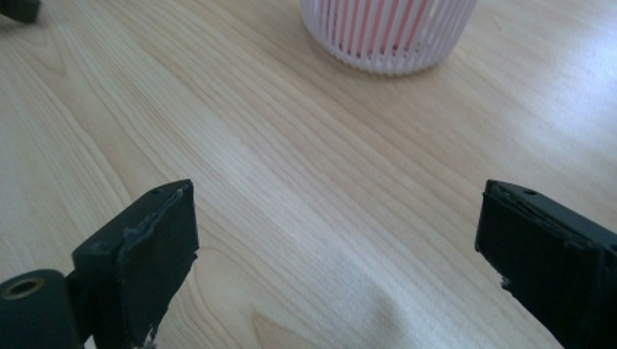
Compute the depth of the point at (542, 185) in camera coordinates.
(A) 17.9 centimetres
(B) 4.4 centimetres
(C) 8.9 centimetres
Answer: A
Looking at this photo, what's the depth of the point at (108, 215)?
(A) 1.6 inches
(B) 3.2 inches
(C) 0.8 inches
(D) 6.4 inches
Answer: D
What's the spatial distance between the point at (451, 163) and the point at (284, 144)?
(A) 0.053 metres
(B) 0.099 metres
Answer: B
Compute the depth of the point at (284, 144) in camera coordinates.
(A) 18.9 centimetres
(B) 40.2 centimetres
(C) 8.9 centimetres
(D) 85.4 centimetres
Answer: A
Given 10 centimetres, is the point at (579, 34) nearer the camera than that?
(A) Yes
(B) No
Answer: B
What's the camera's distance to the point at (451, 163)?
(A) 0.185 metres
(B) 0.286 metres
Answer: A
